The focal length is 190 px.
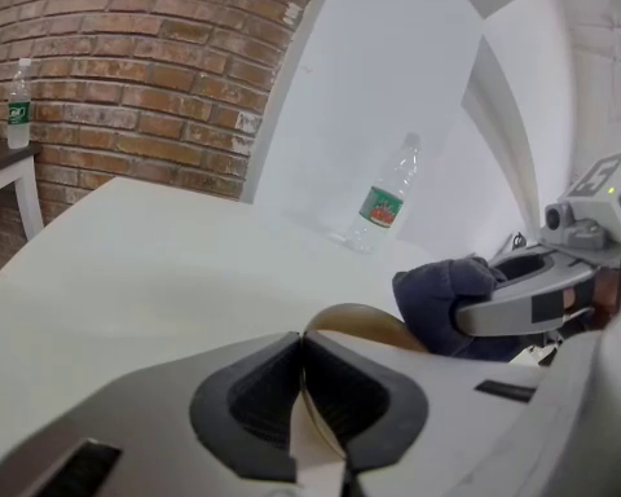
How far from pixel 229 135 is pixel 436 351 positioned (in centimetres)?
51.6

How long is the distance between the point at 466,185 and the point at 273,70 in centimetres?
72.1

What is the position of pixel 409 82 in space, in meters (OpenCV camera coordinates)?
(0.208, -0.326, 0.295)

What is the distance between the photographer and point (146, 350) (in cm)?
9.0

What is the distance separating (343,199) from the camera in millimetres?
395

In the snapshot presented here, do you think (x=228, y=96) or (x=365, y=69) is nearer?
(x=365, y=69)

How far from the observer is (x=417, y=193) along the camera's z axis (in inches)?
18.71

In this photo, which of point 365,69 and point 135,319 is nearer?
point 135,319

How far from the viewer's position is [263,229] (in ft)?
0.913

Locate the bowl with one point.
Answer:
(364, 321)

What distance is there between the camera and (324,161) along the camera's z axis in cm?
33.5

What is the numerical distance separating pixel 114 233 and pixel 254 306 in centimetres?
16.0

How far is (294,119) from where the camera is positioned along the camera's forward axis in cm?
27.8

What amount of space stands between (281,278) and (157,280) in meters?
0.122

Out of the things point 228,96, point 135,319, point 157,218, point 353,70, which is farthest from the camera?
point 228,96

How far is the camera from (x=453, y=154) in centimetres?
45.6

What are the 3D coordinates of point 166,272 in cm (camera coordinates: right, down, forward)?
(-12.4, 2.2, 14.2)

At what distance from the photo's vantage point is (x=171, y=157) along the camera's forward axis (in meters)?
0.360
